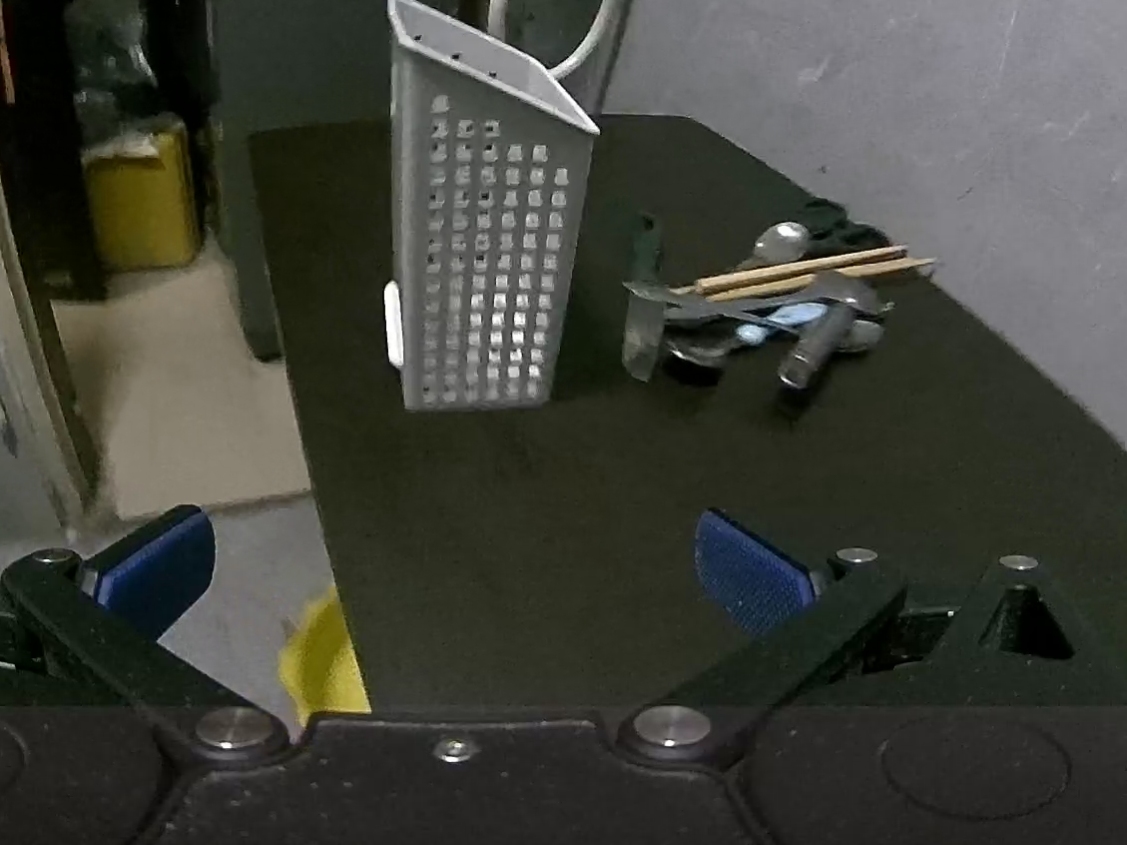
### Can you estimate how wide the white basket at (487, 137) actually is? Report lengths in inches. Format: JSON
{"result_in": 3.0}

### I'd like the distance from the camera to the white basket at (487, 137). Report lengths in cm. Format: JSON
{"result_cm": 27.4}

